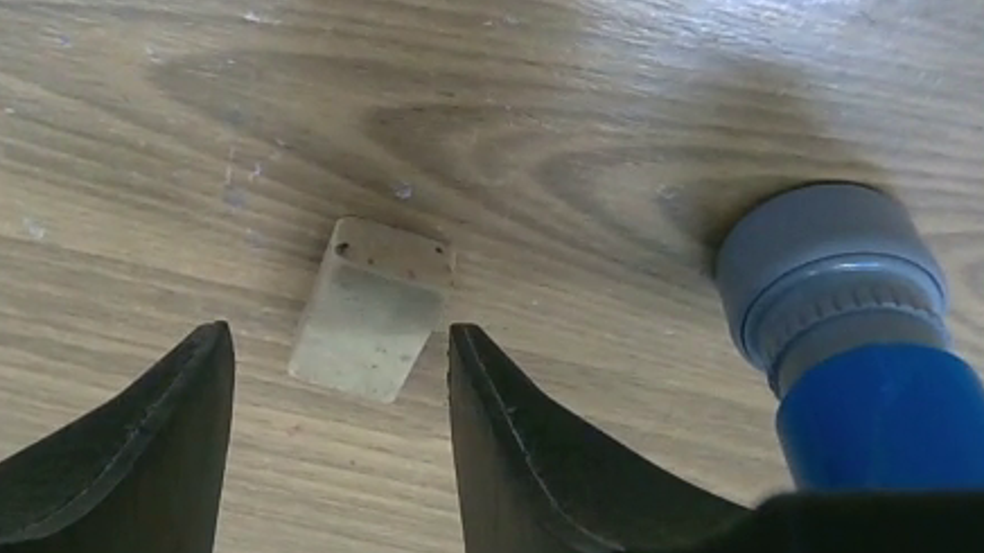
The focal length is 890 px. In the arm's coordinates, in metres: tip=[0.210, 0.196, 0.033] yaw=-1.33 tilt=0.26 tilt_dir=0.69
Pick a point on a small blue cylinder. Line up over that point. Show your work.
Small blue cylinder: at (881, 416)
Going straight down, the gripper lands at: (345, 311)
Error right in the image ≈ 0.074 m
Error up in the image ≈ 0.018 m (measured parallel to the ground, though from here the point appears below the landing spot)
Image right, in the arm's axes = (cos(yaw), sin(yaw)) = (cos(-1.33), sin(-1.33)) = (0.238, -0.971)
Image up, in the arm's axes = (-sin(yaw), cos(yaw)) = (0.971, 0.238)
Move = error right × image right + error up × image up = 0.074 × (0.238, -0.971) + 0.018 × (0.971, 0.238) = (0.035, -0.068) m
Goal = tip + move = (0.210, 0.196) + (0.035, -0.068) = (0.245, 0.128) m
Length of the move = √(0.035² + (-0.068)²) = 0.076 m
Lined up before the move (within 0.02 m)? 0.076 ≥ 0.02, so no
